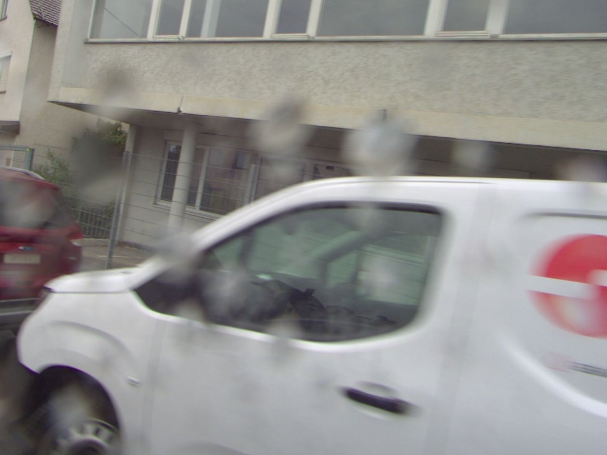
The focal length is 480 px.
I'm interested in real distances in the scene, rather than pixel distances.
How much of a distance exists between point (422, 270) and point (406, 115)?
235 inches

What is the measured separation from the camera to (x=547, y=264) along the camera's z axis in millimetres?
1485

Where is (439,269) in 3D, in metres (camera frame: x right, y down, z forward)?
(0.44, 0.13, 1.64)

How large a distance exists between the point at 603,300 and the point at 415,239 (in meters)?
0.53

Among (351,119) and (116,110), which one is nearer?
(351,119)

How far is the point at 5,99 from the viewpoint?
641 inches

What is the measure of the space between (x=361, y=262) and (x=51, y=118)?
1726cm

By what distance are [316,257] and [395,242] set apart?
1.01ft

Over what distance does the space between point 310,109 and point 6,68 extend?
49.2 ft

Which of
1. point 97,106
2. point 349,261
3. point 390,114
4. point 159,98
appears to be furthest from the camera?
point 97,106

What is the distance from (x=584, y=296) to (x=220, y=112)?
774 centimetres

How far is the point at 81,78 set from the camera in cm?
1064

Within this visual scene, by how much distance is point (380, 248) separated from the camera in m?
1.76

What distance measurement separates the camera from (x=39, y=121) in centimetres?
1565

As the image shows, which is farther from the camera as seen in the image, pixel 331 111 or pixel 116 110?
pixel 116 110

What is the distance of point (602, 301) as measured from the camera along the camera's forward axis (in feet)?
4.72

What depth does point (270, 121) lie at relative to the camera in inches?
320

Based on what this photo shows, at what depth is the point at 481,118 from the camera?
6.85 m

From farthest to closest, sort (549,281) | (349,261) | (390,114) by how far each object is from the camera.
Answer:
(390,114), (349,261), (549,281)

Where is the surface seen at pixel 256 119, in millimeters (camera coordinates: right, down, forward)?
(-830, -1798, 8259)

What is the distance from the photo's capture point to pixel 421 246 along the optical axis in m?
1.67

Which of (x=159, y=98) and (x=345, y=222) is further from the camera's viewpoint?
(x=159, y=98)

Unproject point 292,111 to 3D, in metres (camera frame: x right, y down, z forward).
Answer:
(-0.19, -1.86, 7.98)
